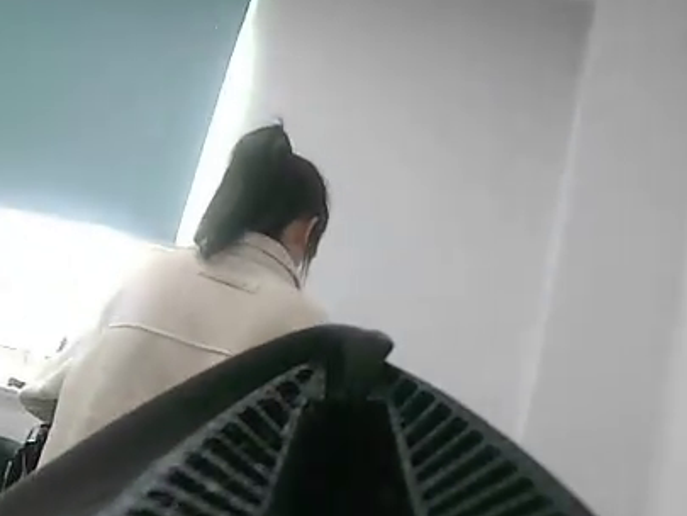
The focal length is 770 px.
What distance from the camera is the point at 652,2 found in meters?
2.134

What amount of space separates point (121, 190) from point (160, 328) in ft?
4.564

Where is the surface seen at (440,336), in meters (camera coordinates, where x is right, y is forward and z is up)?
(0.275, 2.184, -0.225)

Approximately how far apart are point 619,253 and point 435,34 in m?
0.936

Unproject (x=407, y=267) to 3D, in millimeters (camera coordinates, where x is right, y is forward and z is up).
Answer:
(188, 2234, -27)

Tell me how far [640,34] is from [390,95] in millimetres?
749

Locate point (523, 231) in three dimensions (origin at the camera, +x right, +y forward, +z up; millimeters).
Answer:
(524, 2215, 76)

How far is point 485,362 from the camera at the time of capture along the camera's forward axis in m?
2.152

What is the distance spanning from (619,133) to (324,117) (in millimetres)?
878

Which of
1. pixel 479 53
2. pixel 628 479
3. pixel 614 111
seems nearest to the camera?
pixel 628 479

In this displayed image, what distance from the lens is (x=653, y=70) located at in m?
2.084

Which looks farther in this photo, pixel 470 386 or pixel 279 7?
pixel 279 7

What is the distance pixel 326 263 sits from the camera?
226.0cm

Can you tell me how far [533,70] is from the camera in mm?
2342

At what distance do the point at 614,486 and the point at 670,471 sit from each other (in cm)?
14.2

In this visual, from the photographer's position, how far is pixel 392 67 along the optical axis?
2.401 metres

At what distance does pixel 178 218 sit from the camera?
233.6cm

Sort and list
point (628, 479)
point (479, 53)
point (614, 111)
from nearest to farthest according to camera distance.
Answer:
point (628, 479) < point (614, 111) < point (479, 53)

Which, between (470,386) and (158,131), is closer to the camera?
(470,386)

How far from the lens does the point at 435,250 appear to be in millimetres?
2238

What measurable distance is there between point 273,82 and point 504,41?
0.739m

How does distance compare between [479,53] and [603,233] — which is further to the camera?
[479,53]

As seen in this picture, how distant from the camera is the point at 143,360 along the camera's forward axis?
3.473 feet
